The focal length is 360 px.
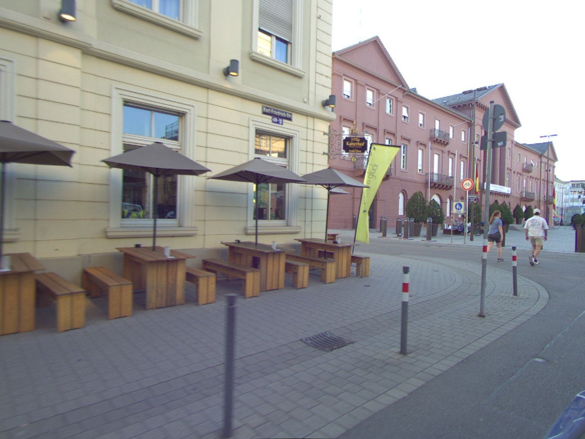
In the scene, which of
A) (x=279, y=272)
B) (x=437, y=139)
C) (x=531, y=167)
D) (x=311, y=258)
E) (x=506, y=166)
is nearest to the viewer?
(x=311, y=258)

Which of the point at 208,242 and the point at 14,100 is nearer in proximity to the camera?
the point at 14,100

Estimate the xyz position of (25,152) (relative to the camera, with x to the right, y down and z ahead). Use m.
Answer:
(-3.65, -0.88, 5.00)

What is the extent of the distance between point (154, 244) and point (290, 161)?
4.45 m

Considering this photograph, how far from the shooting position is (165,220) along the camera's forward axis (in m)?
7.29

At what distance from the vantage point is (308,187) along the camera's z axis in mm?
9608

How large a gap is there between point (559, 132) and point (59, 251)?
4038 centimetres

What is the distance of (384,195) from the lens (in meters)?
35.3

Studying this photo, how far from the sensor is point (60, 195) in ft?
19.1

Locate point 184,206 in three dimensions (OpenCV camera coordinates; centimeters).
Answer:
(-219, -24, 740)

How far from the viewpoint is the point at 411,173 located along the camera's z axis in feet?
130

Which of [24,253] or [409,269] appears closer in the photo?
[24,253]

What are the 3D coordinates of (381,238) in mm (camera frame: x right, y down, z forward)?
(5165, 1037, 20913)

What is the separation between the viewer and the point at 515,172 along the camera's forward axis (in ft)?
206

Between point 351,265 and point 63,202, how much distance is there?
580 centimetres

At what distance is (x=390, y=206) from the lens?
120 feet

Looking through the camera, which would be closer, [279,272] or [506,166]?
[279,272]

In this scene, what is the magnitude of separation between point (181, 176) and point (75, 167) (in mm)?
1957

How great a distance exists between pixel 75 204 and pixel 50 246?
0.73 metres

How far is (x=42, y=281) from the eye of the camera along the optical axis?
5.04m

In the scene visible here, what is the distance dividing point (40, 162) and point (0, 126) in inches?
41.4

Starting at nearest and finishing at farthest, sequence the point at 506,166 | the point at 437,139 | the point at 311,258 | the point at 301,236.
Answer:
the point at 311,258
the point at 301,236
the point at 437,139
the point at 506,166

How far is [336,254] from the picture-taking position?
26.6ft
